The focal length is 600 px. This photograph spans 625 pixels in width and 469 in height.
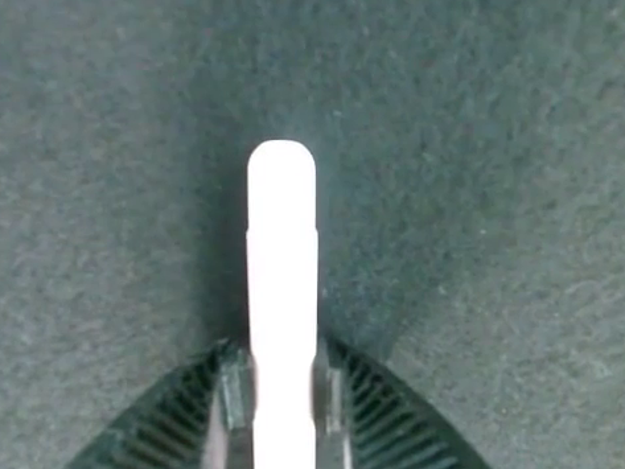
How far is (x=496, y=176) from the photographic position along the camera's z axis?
0.420 ft

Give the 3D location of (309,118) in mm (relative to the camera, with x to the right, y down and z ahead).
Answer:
(-1, -24, 123)

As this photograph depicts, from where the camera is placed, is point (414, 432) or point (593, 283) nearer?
point (414, 432)

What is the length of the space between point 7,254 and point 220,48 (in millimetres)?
63

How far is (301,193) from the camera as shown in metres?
0.125

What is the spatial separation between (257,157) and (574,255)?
0.073 metres

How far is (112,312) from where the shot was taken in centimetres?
13.3

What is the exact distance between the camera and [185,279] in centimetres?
13.1

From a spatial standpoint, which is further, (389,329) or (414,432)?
(389,329)

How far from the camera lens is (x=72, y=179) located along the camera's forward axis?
12.3cm

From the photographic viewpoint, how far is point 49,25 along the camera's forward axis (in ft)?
0.377

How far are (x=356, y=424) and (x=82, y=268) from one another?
0.223ft

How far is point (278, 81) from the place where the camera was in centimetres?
12.1

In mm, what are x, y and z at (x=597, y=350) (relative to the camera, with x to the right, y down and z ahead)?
(67, 27, 141)

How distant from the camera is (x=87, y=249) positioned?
0.128 metres

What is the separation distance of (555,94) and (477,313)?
0.164 feet
